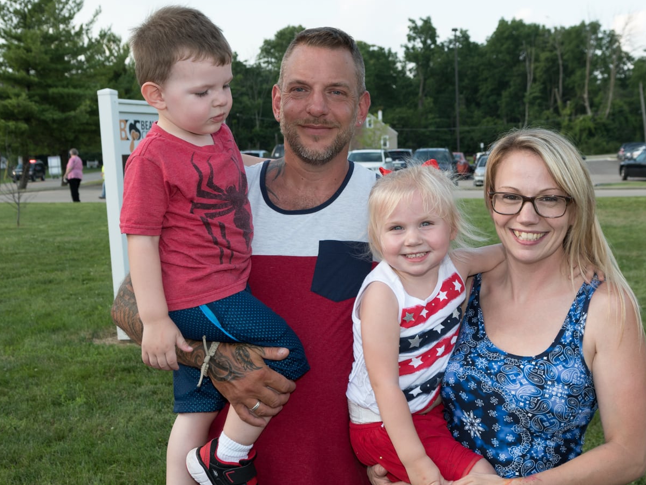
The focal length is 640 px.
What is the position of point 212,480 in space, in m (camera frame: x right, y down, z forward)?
(-0.40, 0.87, 2.36)

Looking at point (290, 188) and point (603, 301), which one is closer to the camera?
point (603, 301)

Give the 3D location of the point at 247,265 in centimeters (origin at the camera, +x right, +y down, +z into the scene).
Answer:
(-29, 9, 245)

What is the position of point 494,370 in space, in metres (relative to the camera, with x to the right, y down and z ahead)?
(0.55, 0.41, 2.03)

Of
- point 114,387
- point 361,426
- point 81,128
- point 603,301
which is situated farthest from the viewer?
point 81,128

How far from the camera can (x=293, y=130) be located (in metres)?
2.65

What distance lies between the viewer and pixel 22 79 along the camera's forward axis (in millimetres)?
37902

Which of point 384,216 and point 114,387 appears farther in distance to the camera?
point 114,387

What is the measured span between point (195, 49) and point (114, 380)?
14.4 feet

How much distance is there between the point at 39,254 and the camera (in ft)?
40.8

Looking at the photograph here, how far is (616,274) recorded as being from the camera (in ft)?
6.51

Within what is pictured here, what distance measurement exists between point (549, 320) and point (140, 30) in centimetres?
176

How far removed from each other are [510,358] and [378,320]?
1.43 ft

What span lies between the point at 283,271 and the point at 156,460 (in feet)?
8.92

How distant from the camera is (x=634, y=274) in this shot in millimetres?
9512

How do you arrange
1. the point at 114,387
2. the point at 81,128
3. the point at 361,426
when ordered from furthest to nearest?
the point at 81,128 → the point at 114,387 → the point at 361,426

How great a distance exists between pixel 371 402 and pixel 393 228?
613 mm

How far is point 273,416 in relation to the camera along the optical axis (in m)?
2.38

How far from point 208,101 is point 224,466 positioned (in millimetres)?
1317

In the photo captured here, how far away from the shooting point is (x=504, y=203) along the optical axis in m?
2.04

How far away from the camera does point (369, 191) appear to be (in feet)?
8.47

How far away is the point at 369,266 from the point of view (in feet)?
8.28

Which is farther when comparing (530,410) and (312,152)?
(312,152)
